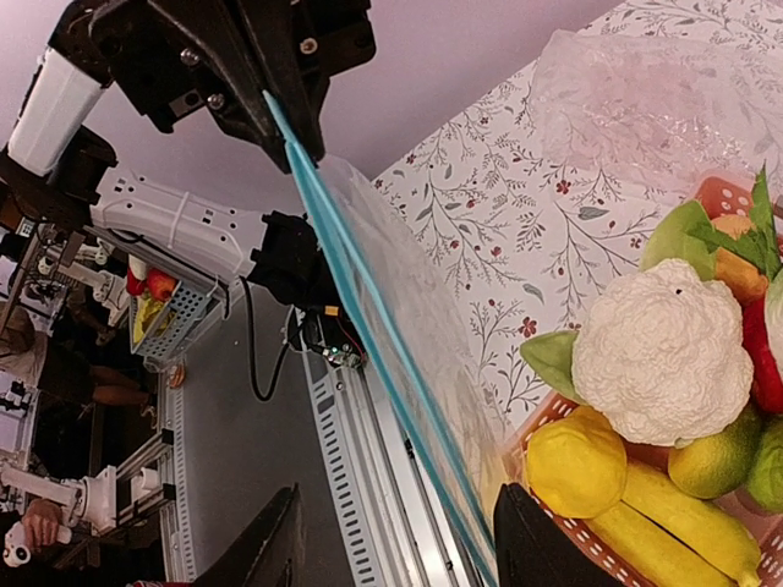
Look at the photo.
What's the forward offset of the crumbly cauliflower from the fingertips along the tool axis in m? Return JSON.
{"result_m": 0.084}
Lateral offset, tool tip to the crumbly cauliflower in m? Return JSON. Use signs: + is right.
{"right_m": 0.135}
